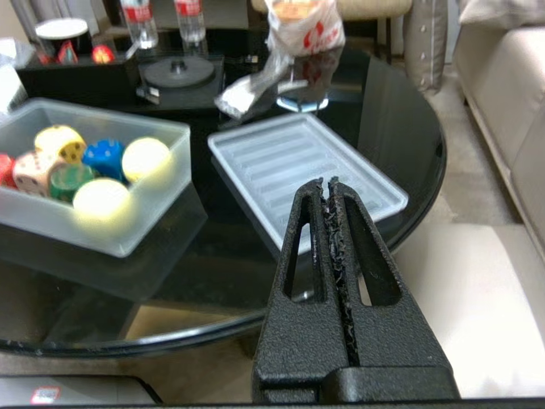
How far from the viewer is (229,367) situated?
0.801m

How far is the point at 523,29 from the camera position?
97.0cm

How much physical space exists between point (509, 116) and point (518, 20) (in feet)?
0.853

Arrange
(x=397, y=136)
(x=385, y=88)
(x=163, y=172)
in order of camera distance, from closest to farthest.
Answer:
(x=163, y=172) → (x=397, y=136) → (x=385, y=88)

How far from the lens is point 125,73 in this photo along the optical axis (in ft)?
2.002

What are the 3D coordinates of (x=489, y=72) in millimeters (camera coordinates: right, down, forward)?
(674, -410, 1102)

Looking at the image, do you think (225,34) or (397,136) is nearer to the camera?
(397,136)

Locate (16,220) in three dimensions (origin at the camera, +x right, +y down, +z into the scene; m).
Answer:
(-0.302, 0.019, 0.443)

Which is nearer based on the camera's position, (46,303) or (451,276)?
(46,303)

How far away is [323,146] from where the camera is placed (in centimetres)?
56.6

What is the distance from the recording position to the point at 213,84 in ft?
2.388

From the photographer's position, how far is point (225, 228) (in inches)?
17.56

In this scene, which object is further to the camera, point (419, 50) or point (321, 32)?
point (419, 50)

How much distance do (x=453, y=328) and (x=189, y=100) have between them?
652 millimetres

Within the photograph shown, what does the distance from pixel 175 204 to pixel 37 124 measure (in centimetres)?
24.7

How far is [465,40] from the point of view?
1.340 metres

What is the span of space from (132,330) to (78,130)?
313mm

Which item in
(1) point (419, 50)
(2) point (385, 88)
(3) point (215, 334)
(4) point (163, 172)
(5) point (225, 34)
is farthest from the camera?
(1) point (419, 50)

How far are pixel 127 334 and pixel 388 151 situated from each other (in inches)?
16.85

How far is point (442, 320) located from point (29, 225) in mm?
690

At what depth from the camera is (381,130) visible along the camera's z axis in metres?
0.597

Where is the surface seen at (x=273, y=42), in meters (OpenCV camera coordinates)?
(0.002, -0.375, 0.845)

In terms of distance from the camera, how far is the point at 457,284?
2.446 feet
